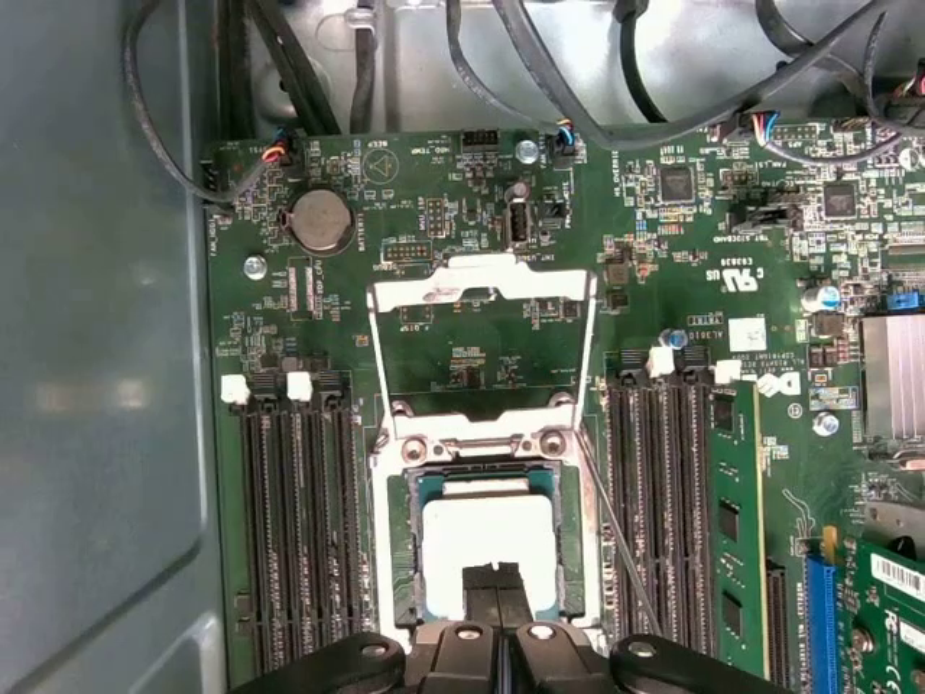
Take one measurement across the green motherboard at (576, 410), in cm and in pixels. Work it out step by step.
Physical size ≈ 22.7 cm
Edges: (216, 410), (882, 410)
Size in pixels = 882 − 216 = 666 px
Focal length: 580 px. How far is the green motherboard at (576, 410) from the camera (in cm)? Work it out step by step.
Depth = focal length × physical size ÷ size in pixels = 580 × 22.7 ÷ 666 = 19.8 cm
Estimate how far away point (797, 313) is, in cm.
19.9
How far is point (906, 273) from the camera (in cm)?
20.0
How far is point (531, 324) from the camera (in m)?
0.197
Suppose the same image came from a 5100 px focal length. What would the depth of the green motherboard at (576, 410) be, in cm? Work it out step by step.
Depth = focal length × physical size ÷ size in pixels = 5100 × 22.7 ÷ 666 = 173.8 cm
